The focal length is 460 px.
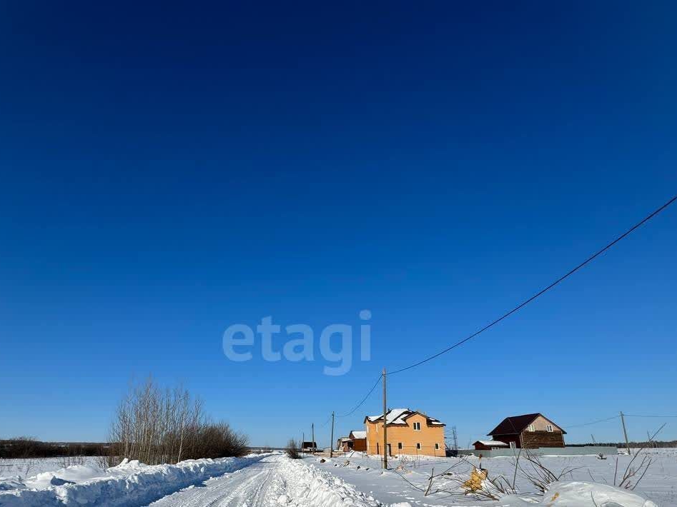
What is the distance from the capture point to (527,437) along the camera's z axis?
61021 mm

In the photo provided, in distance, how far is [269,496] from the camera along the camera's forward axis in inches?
527

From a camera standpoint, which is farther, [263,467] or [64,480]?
[263,467]

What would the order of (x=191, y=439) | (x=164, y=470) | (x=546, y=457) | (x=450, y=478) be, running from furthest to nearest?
1. (x=546, y=457)
2. (x=191, y=439)
3. (x=164, y=470)
4. (x=450, y=478)

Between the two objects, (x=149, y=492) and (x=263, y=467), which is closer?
(x=149, y=492)

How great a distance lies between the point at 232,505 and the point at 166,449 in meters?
26.6

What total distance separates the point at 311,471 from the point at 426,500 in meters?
12.5

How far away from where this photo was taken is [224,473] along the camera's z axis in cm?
2704

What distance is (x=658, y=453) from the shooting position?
187ft

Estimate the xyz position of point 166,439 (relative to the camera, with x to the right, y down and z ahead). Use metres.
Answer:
(-13.63, 14.86, 34.86)

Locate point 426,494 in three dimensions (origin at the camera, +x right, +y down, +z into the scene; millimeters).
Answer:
(2127, 6034, 11539)

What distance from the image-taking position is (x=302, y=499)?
12296mm

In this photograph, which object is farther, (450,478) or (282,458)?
(282,458)

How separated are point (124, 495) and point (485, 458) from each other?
46.3 metres

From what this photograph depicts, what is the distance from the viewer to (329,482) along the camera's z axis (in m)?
14.8

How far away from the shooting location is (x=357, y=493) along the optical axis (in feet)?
37.4

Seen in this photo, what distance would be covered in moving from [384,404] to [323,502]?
823 inches

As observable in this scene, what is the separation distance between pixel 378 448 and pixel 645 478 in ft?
168

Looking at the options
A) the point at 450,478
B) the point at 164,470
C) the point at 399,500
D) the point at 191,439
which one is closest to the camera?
the point at 399,500

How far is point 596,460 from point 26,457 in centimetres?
6137

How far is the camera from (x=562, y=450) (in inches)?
2296

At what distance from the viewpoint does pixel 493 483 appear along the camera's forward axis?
34.1 ft

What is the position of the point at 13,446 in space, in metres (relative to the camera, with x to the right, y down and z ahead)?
(-40.62, 24.36, 53.32)
